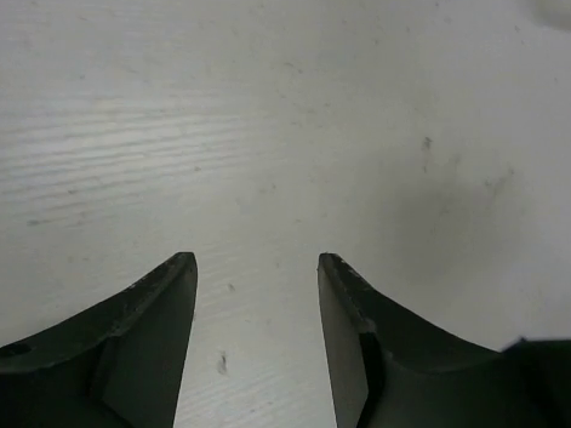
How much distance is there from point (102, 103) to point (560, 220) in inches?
15.03

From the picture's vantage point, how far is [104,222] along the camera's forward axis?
0.643 ft

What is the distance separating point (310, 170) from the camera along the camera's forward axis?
0.261m

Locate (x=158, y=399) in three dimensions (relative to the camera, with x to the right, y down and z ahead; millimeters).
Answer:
(-29, 42, 105)

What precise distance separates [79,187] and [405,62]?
0.224 metres

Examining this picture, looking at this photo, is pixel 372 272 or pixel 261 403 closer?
pixel 261 403

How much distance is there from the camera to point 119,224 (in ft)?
0.653

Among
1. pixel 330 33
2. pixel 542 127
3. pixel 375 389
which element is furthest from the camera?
pixel 542 127

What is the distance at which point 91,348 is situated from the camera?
0.074 metres

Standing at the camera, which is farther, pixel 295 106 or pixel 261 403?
pixel 295 106

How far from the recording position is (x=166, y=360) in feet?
0.372

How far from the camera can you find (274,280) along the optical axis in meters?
0.241

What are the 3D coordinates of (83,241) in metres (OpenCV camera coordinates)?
(-0.083, 0.011, 0.190)

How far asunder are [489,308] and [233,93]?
23.8cm

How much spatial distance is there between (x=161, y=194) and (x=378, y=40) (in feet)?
0.586

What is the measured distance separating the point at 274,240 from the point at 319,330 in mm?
55

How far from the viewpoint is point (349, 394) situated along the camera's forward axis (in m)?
0.097

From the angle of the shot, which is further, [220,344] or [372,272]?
[372,272]

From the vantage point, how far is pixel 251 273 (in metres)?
0.234

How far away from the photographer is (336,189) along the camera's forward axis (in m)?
0.270

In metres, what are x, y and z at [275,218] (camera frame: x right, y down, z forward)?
(-0.005, 0.002, 0.245)

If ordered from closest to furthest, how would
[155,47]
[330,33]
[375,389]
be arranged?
[375,389] < [155,47] < [330,33]

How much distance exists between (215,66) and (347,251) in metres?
0.124
